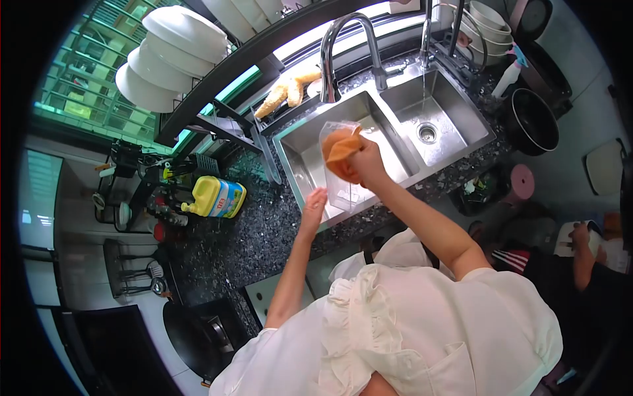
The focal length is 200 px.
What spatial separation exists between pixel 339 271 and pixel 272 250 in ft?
1.059

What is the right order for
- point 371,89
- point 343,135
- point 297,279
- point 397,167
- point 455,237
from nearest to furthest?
1. point 455,237
2. point 343,135
3. point 297,279
4. point 371,89
5. point 397,167

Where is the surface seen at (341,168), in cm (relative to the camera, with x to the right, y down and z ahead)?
(2.6, -7.3, 41.6)

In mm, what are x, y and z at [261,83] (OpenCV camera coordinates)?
(-266, -474, 662)

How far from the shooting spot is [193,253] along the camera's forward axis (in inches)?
35.27

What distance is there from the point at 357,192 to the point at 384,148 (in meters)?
0.351

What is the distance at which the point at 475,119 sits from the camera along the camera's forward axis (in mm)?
575

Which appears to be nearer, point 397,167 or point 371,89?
point 371,89

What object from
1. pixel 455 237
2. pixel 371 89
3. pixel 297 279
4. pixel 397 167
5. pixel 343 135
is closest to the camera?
pixel 455 237

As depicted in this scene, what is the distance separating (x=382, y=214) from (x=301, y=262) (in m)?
0.308

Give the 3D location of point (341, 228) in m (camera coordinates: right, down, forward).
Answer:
(0.042, 0.083, 0.666)

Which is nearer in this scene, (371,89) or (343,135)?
(343,135)

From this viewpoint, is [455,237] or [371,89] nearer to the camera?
[455,237]

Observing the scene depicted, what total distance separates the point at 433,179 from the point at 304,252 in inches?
17.97

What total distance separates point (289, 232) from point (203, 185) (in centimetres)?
35.5

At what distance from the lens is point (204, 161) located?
680 mm

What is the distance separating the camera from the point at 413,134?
82.3 centimetres

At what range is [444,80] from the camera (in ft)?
2.036

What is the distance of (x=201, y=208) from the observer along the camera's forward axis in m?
0.622

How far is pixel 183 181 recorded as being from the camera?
713mm

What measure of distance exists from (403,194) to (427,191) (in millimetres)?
298

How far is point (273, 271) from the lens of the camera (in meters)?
0.733

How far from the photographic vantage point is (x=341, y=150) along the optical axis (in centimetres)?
37.7
